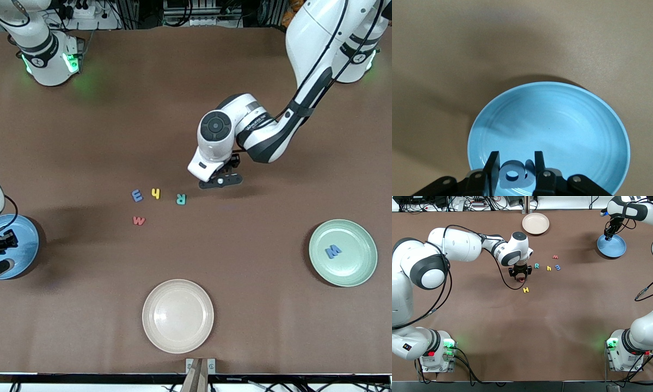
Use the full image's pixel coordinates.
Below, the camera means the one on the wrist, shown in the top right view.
Query: Between the small blue letter at (514, 174) and point (476, 81), how much farther out is the latter?
Result: It's 5.7 centimetres farther away.
Query: How far is the small blue letter at (514, 174) away from point (510, 136)?
Result: Roughly 7.1 centimetres.
Query: What distance separates point (623, 96) from the camera?
Result: Somewhere near 20.0 centimetres.
Query: farther from camera: point (623, 183) than point (525, 40)? Return a boolean.
Result: True
